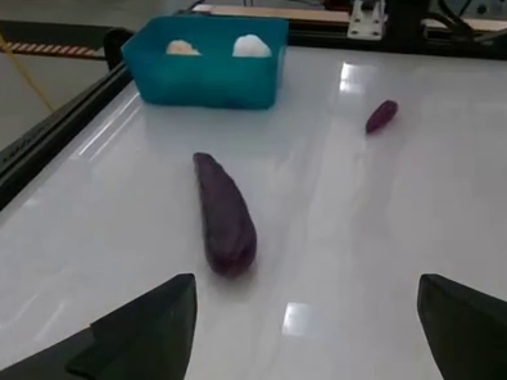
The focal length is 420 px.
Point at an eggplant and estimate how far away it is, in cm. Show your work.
Pixel: (230, 231)
Edges: (202, 216), (248, 211)
Apparent span = √((248 - 202)² + (216 - 211)²) = 46 px
Physical span ≈ 3.7 cm
Depth = focal length × physical span / apparent span = 420 × 3.7 / 46 = 33.8 cm
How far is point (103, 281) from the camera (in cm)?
32.0
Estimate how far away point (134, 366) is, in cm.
6.9
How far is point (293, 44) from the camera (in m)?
0.648
